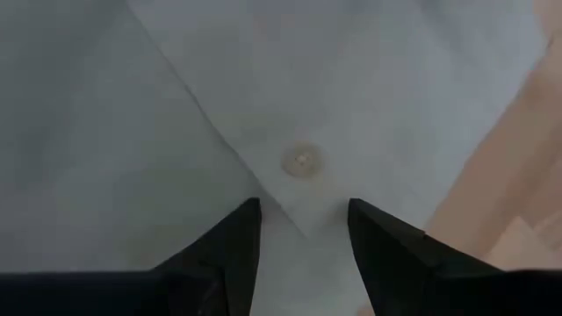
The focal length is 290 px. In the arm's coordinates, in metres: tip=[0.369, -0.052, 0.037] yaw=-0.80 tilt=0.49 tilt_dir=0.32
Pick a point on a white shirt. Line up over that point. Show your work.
White shirt: pixel (164, 95)
Where the gripper would land: (298, 207)
Error right in the image: about -0.056 m
Error up in the image: about 0.044 m
Image right, in the arm's axes = (cos(yaw), sin(yaw)) = (cos(-0.80), sin(-0.80)) = (0.697, -0.717)
Image up, in the arm's axes = (-sin(yaw), cos(yaw)) = (0.717, 0.697)
Move = error right * image right + error up * image up = -0.056 * (0.697, -0.717) + 0.044 * (0.717, 0.697) = (-0.007, 0.071) m
Goal = tip + move = (0.369, -0.052) + (-0.007, 0.071) = (0.362, 0.019) m
Length of the move = sqrt((-0.007)^2 + 0.071^2) = 0.071 m
Lined up before the move (within 0.02 m)? 0.071 >= 0.02, so no
